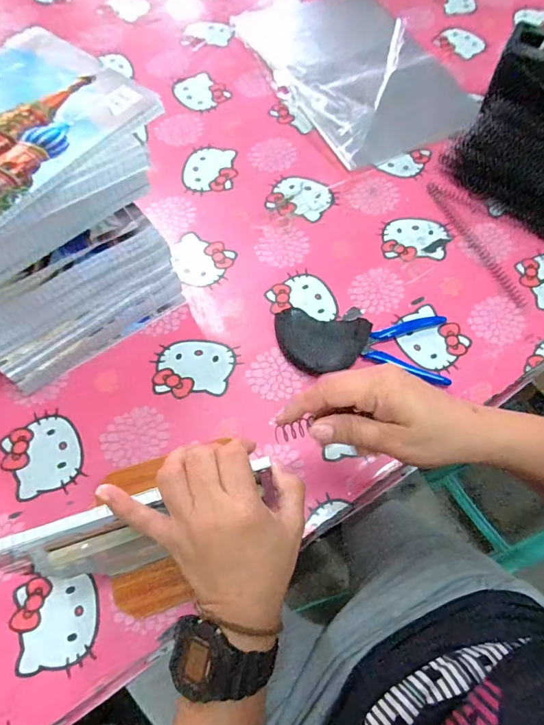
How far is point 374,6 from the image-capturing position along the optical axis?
821mm

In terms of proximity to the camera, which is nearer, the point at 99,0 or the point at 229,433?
the point at 229,433

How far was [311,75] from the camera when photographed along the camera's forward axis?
734 millimetres

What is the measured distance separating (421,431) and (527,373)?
0.290 m

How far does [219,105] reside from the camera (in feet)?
2.317

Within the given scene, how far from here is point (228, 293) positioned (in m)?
0.540

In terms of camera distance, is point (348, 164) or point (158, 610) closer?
point (158, 610)

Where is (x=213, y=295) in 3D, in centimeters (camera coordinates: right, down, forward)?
(-6.6, -7.6, 53.9)

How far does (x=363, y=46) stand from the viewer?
0.758 metres

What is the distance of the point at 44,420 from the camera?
0.472 meters

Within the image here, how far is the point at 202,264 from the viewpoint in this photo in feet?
1.840

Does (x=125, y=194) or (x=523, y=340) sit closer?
(x=125, y=194)

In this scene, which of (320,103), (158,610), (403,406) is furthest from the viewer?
(320,103)

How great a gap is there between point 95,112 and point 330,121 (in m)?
0.396

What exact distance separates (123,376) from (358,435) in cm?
30.5

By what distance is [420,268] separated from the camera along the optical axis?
21.53 inches

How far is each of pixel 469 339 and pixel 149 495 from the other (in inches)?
15.39

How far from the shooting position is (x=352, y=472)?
0.433 m

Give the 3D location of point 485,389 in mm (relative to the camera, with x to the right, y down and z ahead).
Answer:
(234, 31, 464)

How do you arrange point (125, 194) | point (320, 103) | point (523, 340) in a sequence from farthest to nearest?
point (320, 103) → point (523, 340) → point (125, 194)

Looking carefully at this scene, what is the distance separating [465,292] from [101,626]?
51.9 centimetres

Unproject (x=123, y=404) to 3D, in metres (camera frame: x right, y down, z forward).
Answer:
(-0.155, 0.047, 0.478)

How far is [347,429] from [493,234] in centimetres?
42.3
